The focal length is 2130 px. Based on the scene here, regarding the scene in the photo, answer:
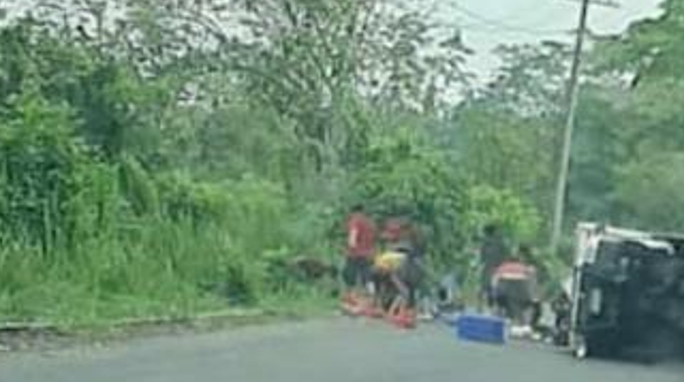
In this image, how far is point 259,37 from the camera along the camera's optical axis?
43238 mm

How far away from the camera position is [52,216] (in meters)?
24.8

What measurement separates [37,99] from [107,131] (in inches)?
157

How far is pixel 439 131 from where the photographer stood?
163 feet

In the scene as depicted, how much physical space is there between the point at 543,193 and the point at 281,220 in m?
25.2

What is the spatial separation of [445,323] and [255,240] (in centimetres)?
384

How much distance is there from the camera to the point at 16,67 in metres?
26.4

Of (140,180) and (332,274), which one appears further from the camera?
(332,274)

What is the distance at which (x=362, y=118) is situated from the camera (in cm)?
4257

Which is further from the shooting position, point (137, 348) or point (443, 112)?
point (443, 112)

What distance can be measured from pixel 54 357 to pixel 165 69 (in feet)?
81.3

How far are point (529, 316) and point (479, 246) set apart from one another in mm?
5890

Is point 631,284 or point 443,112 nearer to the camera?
point 631,284

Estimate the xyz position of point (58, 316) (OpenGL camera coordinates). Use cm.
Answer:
(-286, -127, -2195)

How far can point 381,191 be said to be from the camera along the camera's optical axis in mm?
38669

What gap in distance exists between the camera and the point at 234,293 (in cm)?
3144

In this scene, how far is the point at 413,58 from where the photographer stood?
1743 inches

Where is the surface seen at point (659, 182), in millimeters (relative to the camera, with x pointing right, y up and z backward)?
(9650, 251, -64539)

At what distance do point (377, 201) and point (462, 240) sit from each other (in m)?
2.68

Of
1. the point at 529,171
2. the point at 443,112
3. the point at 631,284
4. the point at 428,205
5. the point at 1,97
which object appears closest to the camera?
the point at 1,97

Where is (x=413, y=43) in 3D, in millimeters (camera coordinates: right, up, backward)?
(1478, 3053, -44162)

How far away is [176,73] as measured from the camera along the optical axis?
42.7 metres

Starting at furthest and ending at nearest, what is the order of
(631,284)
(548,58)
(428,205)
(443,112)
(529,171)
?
(548,58), (529,171), (443,112), (428,205), (631,284)
